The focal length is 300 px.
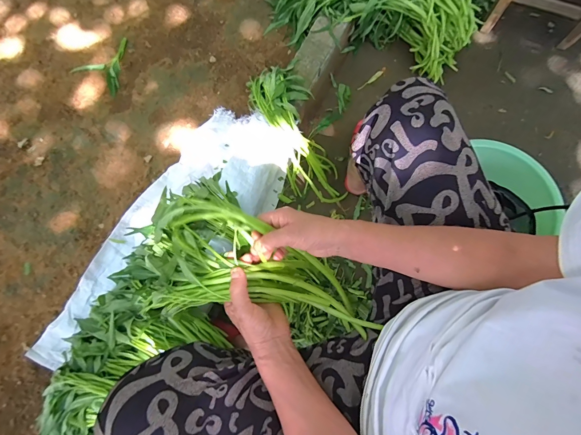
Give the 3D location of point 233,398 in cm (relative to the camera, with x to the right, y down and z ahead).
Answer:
(-6.8, 21.7, 36.1)

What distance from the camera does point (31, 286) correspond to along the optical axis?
74.2 centimetres

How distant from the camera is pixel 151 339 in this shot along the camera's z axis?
0.632 metres

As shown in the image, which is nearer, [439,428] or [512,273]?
[439,428]

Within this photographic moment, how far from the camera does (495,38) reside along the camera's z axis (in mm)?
1072

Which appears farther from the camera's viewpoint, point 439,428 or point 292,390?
point 292,390

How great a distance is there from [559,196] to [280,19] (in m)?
0.999

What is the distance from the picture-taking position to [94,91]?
3.126 ft

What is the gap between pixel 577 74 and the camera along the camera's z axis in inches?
39.89

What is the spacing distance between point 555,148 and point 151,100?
4.132ft

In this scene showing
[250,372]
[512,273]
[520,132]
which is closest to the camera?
[512,273]

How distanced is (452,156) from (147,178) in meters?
0.772

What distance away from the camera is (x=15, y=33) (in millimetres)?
1026

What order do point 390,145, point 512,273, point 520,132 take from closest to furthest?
point 512,273 → point 390,145 → point 520,132

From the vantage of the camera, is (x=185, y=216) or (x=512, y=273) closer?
(x=512, y=273)

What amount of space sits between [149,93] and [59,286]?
609 millimetres

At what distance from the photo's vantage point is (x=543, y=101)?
3.195ft

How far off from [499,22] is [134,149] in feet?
4.187

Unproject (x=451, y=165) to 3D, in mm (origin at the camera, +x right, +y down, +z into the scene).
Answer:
(212, -68, 397)

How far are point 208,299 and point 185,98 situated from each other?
765mm

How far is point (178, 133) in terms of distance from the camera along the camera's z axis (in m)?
0.899

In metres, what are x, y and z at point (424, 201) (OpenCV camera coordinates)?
(0.184, -0.022, 0.413)

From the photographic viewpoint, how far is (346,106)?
3.163ft
